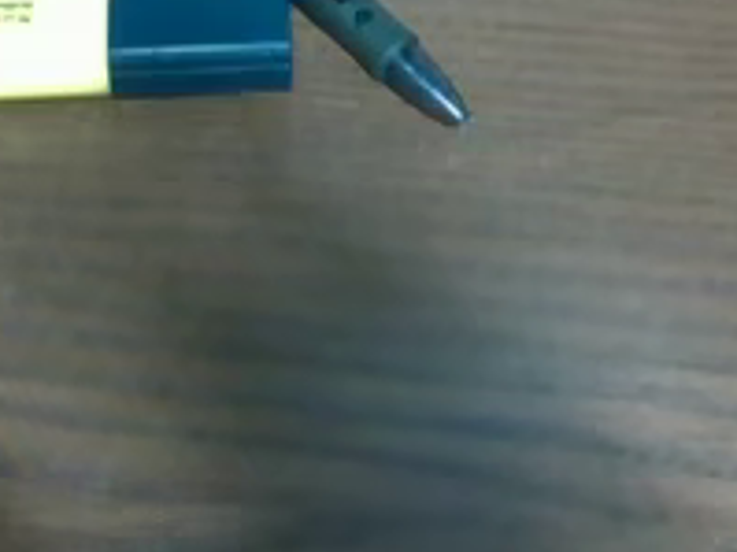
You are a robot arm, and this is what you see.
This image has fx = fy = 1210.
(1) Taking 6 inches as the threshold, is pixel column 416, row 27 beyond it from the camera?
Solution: yep
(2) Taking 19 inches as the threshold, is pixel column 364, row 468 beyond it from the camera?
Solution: nope
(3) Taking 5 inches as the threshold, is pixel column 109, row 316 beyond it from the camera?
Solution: yep
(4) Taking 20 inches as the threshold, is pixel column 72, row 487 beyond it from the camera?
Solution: nope
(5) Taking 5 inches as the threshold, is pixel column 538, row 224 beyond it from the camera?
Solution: yep
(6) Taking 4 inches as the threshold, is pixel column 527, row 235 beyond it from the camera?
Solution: yep
